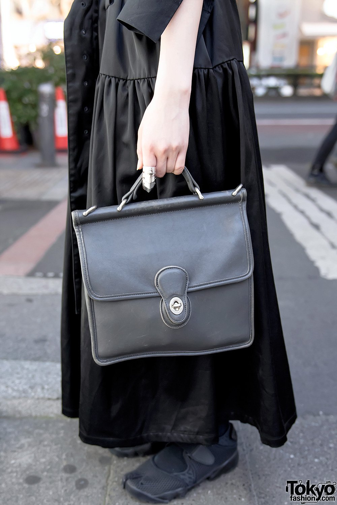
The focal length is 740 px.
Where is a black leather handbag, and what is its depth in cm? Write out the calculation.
Position in the image: (167, 274)
Endpoints: (87, 306), (250, 240)
Size in pixels = √((250 - 87)² + (306 - 240)²) = 176 px
Actual size ≈ 32.5 cm
Distance from the camera = focal length × actual size / size in pixels = 740 × 32.5 / 176 = 136.6 cm
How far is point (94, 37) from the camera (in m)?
1.459
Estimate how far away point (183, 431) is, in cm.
155.9
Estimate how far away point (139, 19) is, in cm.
130.1
